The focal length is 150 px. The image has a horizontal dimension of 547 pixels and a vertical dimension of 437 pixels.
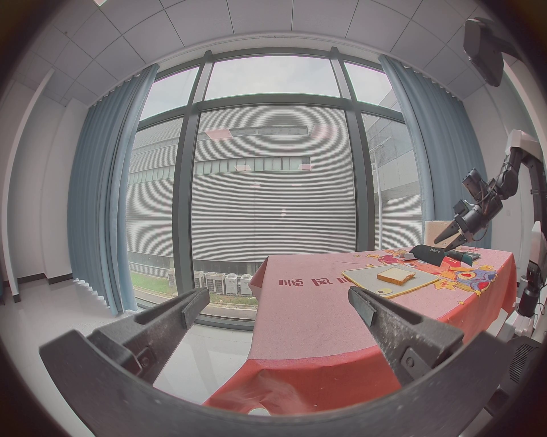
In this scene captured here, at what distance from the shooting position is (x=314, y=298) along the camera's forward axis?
29.9cm

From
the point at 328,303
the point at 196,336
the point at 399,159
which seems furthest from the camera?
the point at 399,159

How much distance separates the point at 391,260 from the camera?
0.510m

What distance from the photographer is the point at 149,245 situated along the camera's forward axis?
1139mm

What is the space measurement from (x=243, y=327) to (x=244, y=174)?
131.1 cm

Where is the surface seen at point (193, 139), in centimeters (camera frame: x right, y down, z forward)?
(-74.2, -70.5, 114.6)

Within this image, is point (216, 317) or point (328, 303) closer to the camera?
point (328, 303)

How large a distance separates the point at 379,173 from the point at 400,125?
2.298ft

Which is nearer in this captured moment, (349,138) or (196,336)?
(196,336)

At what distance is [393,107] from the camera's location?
1.123 metres

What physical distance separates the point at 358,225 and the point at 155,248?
1818 millimetres

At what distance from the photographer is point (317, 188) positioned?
116.1cm

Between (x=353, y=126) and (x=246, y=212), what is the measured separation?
1191 mm

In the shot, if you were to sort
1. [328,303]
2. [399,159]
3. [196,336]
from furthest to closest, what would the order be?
1. [399,159]
2. [196,336]
3. [328,303]

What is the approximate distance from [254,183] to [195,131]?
786 mm

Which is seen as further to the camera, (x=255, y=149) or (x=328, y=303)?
(x=255, y=149)

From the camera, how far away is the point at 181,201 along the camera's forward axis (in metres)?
1.047

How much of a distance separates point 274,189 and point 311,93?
3.468ft

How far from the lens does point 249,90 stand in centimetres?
118.8

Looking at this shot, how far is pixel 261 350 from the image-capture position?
0.156 meters

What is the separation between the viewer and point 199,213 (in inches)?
46.74

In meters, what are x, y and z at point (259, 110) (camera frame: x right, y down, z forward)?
(-0.143, -0.975, 1.176)

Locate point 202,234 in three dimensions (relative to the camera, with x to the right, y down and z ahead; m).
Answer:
(-0.623, 0.150, 1.184)
